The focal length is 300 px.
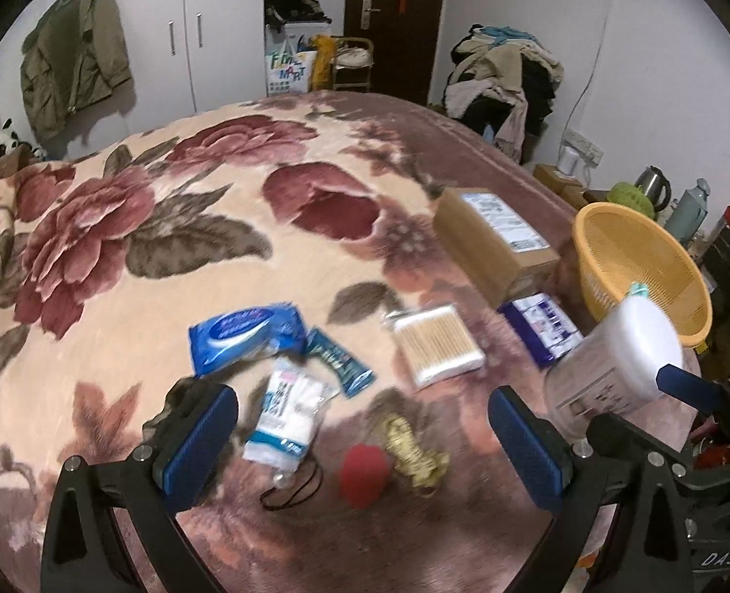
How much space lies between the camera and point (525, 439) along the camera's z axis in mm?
75

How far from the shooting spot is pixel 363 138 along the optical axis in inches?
23.76

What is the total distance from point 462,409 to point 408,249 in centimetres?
22.5

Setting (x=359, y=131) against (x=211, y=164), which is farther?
(x=359, y=131)

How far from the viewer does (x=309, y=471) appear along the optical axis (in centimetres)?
23.0

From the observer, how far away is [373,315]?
1.082ft

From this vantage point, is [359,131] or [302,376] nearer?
[302,376]

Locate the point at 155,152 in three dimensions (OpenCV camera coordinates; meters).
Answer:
(-0.607, -0.423, 0.648)

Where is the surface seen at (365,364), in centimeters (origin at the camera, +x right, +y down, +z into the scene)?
(0.1, 6.7, 29.5)

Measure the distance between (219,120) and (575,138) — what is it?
170.5 centimetres

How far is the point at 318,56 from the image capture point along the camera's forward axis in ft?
4.03

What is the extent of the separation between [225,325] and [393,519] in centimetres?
22.9

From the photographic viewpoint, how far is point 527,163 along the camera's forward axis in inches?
61.59

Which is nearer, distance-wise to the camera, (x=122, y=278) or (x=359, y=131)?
(x=122, y=278)

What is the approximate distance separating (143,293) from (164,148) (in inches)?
23.24

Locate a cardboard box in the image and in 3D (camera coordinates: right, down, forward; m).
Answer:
[494,240], at (0.154, -0.067, 0.334)

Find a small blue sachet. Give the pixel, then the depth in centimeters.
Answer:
[340, 362], 28.3 centimeters

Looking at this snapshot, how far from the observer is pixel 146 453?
0.195ft

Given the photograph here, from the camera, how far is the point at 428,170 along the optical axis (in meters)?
0.54
